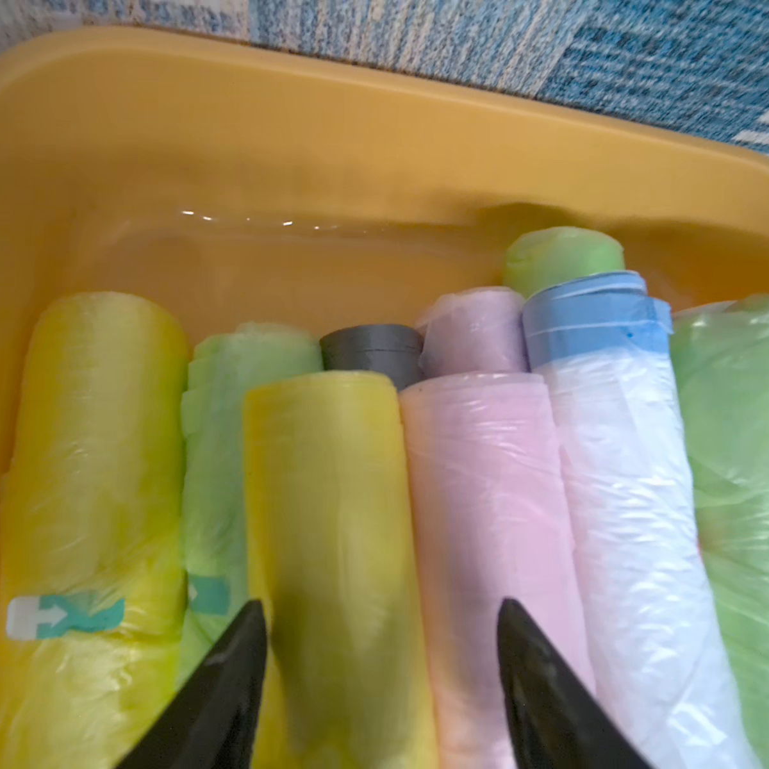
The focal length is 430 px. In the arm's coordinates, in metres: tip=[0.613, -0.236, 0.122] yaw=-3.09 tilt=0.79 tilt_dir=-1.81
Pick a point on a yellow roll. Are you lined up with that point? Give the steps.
Yellow roll: at (335, 518)
Spot straight below the gripper: (384, 616)
Gap right in the picture ≈ -0.012 m
Gap up in the picture ≈ 0.020 m
Picture right, in the arm's axes = (cos(yaw), sin(yaw)) = (cos(-3.09), sin(-3.09)) = (-0.999, -0.052)
Picture up, in the arm's axes = (-sin(yaw), cos(yaw)) = (0.052, -0.999)
Move = gap right × picture right + gap up × picture up = -0.012 × (-0.999, -0.052) + 0.020 × (0.052, -0.999) = (0.013, -0.019) m
Target = tip + move = (0.613, -0.236) + (0.013, -0.019) = (0.626, -0.255) m
Distance to move = √(0.013² + (-0.019)²) = 0.023 m
Lined up (within 0.02 m)? 0.023 ≥ 0.02, so no
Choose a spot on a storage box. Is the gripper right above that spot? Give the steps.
Storage box: at (55, 133)
Spot straight below the gripper: (384, 616)
Gap right in the picture ≈ -0.096 m
Gap up in the picture ≈ 0.124 m
Picture right, in the arm's axes = (cos(yaw), sin(yaw)) = (cos(-3.09), sin(-3.09)) = (-0.999, -0.052)
Picture up, in the arm's axes = (-sin(yaw), cos(yaw)) = (0.052, -0.999)
Move = gap right × picture right + gap up × picture up = -0.096 × (-0.999, -0.052) + 0.124 × (0.052, -0.999) = (0.102, -0.119) m
Target = tip + move = (0.613, -0.236) + (0.102, -0.119) = (0.715, -0.355) m
Distance to move = √(0.102² + (-0.119)²) = 0.157 m
Lined up (within 0.02 m)? 0.157 ≥ 0.02, so no
